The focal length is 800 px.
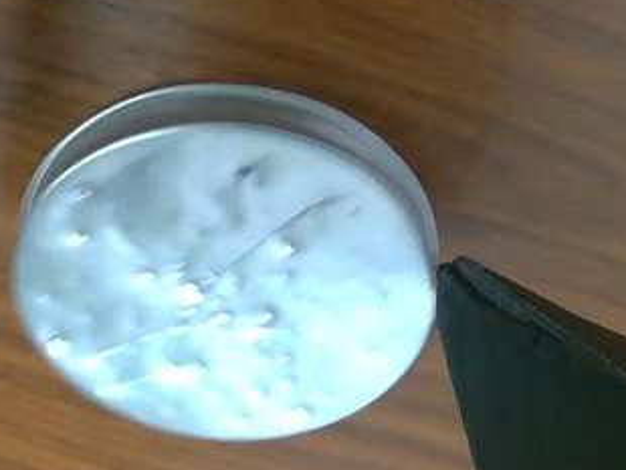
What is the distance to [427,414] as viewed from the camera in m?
0.200

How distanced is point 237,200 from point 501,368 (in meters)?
0.054

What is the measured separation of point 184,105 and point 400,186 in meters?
0.043

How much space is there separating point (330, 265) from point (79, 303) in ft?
0.168

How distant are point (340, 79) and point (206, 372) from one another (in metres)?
0.070

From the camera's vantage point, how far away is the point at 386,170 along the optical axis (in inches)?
5.80

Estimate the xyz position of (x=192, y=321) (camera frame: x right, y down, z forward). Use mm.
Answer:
(-25, 18, 162)

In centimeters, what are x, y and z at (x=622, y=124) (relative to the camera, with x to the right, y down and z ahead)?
(5.6, -2.0, 15.1)

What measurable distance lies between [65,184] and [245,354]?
2.10 inches

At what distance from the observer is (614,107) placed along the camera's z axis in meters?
0.149

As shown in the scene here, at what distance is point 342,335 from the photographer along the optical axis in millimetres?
166

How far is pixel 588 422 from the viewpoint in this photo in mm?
94

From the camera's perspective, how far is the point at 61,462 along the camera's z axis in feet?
0.697

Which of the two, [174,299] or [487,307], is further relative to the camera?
[174,299]

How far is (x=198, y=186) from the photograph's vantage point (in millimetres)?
142

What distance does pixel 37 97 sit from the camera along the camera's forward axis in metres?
0.143

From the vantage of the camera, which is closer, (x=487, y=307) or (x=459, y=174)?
(x=487, y=307)

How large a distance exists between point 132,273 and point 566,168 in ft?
0.280

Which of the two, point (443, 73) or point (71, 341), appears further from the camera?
point (71, 341)

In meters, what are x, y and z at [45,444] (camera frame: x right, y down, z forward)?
(-0.071, 0.056, 0.207)

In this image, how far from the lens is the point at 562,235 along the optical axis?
0.166 meters
